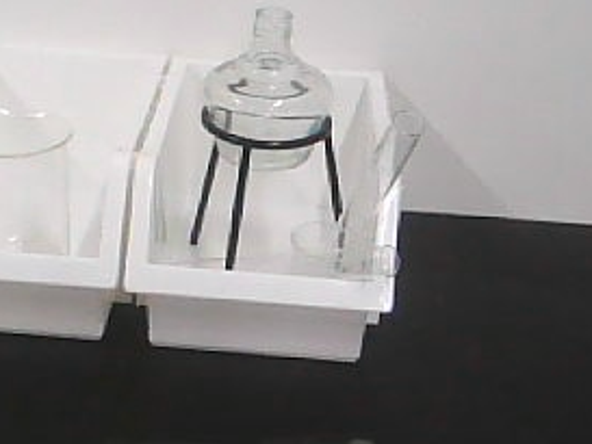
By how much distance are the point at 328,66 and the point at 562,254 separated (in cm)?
22.0

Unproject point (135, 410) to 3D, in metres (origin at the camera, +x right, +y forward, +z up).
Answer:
(-0.090, 0.595, -0.106)

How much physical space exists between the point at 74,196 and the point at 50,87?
9.5 centimetres

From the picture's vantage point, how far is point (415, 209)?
84.4cm

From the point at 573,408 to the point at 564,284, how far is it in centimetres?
14.2

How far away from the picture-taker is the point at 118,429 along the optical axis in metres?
0.579

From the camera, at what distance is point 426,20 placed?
0.775 meters

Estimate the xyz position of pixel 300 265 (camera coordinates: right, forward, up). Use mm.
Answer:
(3, 707, -29)

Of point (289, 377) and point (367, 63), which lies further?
point (367, 63)

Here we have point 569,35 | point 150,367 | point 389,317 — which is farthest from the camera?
point 569,35

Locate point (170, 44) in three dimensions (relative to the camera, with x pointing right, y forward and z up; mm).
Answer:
(-93, 785, 131)

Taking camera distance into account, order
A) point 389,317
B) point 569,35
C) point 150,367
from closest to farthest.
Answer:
point 150,367
point 389,317
point 569,35

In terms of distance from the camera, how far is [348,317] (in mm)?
628

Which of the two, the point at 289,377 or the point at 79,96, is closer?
the point at 289,377

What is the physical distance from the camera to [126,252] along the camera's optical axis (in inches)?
24.22

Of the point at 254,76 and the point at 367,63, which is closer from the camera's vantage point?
the point at 254,76

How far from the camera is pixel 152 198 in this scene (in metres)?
0.619

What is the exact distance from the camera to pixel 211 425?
59.0cm

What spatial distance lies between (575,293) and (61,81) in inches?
15.62

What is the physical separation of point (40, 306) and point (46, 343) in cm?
2.4

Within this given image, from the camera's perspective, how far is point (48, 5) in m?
0.771

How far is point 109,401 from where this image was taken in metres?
0.601

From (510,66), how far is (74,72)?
1.042 ft
